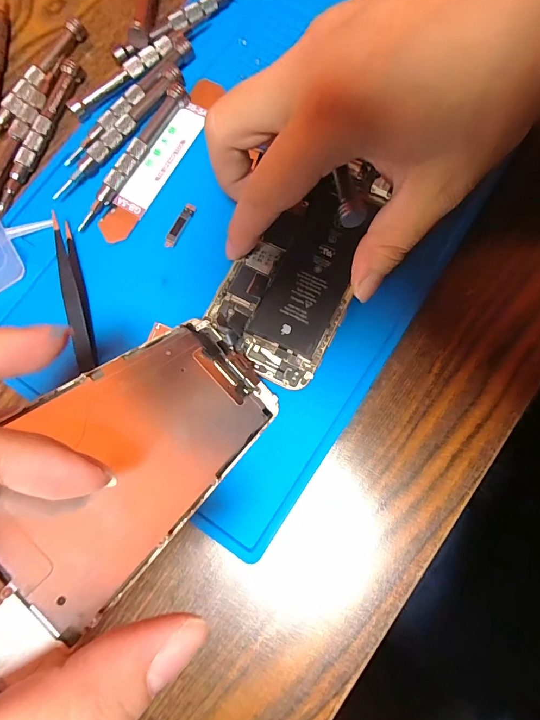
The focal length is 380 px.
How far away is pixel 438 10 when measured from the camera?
12.4 centimetres

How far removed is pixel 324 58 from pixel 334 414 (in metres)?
0.15

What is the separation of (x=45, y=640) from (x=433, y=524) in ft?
0.53

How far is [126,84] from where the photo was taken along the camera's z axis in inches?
8.98

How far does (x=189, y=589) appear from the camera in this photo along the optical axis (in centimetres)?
18.5

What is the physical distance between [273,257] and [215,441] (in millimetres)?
105

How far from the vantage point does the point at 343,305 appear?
198 mm

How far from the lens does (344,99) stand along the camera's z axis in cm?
12.9

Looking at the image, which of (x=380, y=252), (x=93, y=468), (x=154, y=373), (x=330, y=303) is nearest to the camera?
(x=93, y=468)

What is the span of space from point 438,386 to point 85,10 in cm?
33.1

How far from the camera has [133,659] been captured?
0.09 meters

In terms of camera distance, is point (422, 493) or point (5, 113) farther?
point (5, 113)

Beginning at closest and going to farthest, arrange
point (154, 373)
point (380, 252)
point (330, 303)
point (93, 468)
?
point (93, 468) < point (154, 373) < point (380, 252) < point (330, 303)

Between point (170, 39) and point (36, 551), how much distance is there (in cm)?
27.6

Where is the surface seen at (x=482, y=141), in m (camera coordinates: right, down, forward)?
(0.079, -0.081, 0.137)

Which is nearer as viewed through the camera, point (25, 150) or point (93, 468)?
point (93, 468)

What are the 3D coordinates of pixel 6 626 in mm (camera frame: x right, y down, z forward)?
(-64, 65, 94)

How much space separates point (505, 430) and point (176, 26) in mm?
308

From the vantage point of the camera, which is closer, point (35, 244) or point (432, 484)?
point (432, 484)

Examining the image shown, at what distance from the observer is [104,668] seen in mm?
86

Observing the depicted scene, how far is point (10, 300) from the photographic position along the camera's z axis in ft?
0.70

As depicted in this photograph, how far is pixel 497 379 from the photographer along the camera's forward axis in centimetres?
19.3

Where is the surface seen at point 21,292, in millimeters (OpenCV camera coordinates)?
(-139, -38, 215)
